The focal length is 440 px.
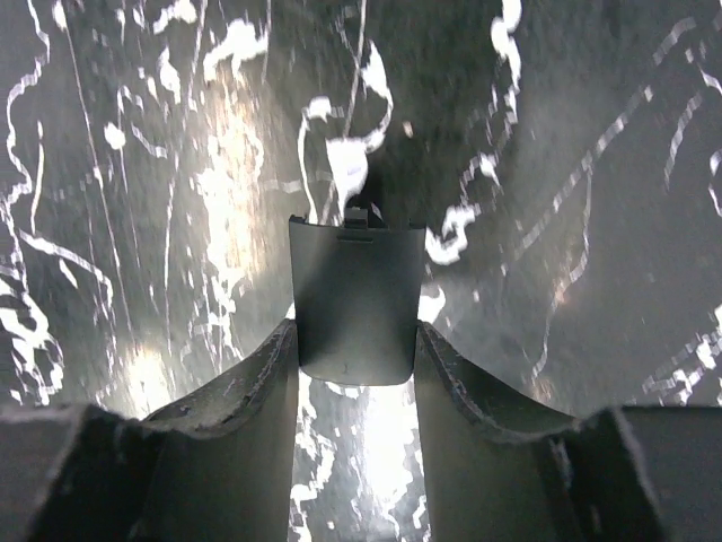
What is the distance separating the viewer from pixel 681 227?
14.7cm

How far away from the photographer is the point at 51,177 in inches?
6.22

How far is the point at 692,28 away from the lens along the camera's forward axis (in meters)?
0.121

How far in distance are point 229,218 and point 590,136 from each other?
12.3cm

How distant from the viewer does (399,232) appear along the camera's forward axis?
120 mm

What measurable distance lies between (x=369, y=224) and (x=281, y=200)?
3.2 centimetres

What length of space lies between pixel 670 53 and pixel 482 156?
58 mm

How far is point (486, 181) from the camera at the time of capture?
0.145 m

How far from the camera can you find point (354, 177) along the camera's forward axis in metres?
0.149

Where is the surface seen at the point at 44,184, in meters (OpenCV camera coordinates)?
(-0.117, -0.033, 0.160)

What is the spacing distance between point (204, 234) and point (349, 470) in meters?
0.136

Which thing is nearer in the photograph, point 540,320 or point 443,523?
point 443,523

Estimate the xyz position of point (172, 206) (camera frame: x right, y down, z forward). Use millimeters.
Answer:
(-70, -25, 159)

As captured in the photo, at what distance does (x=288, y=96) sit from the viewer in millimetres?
138

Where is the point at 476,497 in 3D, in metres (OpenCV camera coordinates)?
(0.016, 0.032, 0.064)

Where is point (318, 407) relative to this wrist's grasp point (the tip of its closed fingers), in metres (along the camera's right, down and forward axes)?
(-0.019, 0.040, 0.052)

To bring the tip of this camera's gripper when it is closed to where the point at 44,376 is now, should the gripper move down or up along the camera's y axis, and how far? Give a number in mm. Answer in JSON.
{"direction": "down", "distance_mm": 28}

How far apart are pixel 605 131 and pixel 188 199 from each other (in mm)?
140

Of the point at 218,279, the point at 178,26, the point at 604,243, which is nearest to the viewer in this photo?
the point at 178,26

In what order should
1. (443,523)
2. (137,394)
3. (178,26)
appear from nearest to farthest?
(443,523), (178,26), (137,394)

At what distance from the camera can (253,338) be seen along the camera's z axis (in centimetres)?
18.5

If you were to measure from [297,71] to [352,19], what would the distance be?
2.2cm

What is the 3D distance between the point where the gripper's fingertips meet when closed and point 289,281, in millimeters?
39

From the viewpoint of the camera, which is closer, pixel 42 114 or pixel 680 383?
pixel 42 114

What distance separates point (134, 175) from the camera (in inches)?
6.10

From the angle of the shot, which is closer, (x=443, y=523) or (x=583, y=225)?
(x=443, y=523)

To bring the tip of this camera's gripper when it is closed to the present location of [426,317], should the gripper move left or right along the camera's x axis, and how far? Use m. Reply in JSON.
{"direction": "right", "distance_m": 0.026}
